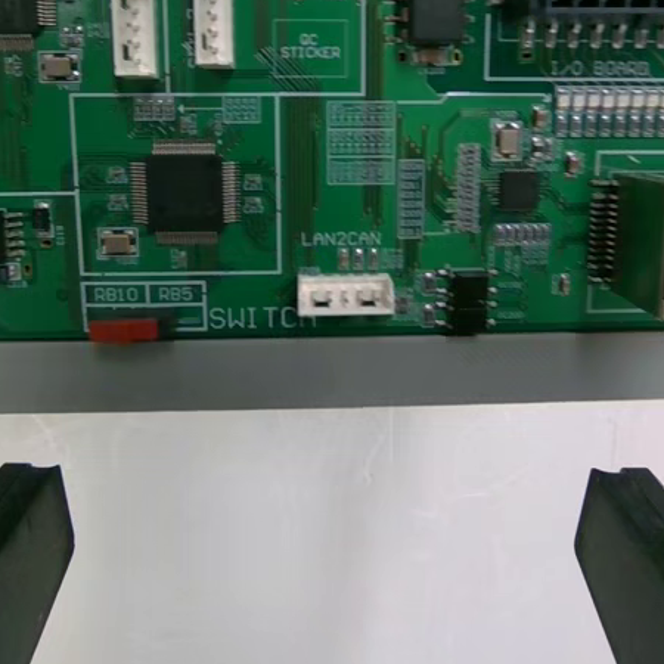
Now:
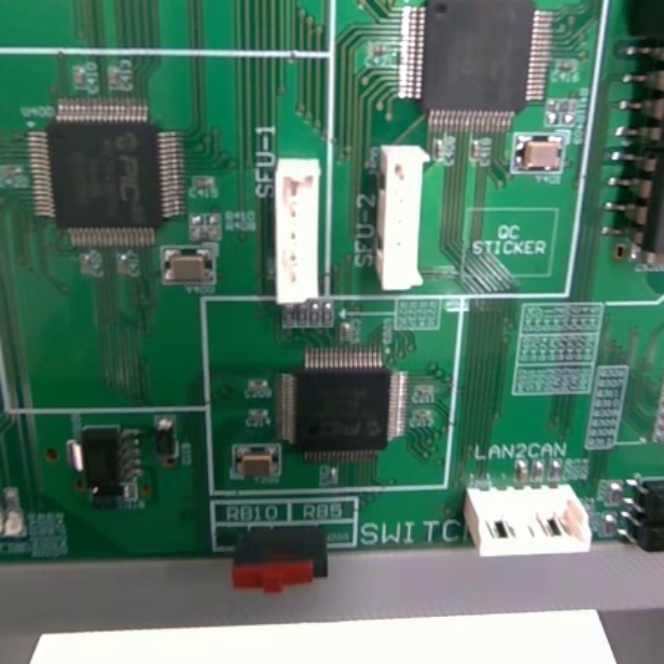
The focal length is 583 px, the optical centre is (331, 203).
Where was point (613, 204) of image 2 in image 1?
[391, 16]
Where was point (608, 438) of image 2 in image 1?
[417, 229]
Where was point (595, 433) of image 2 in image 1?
[404, 223]
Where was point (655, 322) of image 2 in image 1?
[441, 119]
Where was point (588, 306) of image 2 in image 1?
[382, 104]
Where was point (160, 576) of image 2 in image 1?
[41, 357]
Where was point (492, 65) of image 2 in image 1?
out of view
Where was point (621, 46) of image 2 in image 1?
out of view
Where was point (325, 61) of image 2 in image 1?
out of view
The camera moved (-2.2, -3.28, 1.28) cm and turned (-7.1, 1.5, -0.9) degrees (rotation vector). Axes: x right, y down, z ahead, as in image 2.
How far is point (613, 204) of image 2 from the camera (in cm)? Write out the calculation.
In image 1: (391, 16)
Lens distortion: small
With the camera's turn undone = (391, 16) rotated by (7.1, -1.5, 0.9) degrees = (382, -66)
Disparity in y = -66 - 204 = -270 px
Pixels from centre = -66 - 203 = -269 px
Depth = (focal length * move down - pixels from centre * move ahead) / disparity = (583 * (-3.28) - (-269) * 1.28) / (-270) = (-1912.24 - (-344.32)) / (-270) = -1567.92 / (-270) = 5.8 cm
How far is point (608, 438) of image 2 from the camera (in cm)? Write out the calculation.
In image 1: (417, 229)
Lens distortion: small
With the camera's turn undone = (417, 229) rotated by (7.1, -1.5, 0.9) degrees = (402, 158)
Disparity in y = 158 - 438 = -280 px
Pixels from centre = 158 - 203 = -45 px
Depth = (focal length * move down - pixels from centre * move ahead) / disparity = (583 * (-3.28) - (-45) * 1.28) / (-280) = (-1912.24 - (-57.6)) / (-280) = -1854.64 / (-280) = 6.6 cm
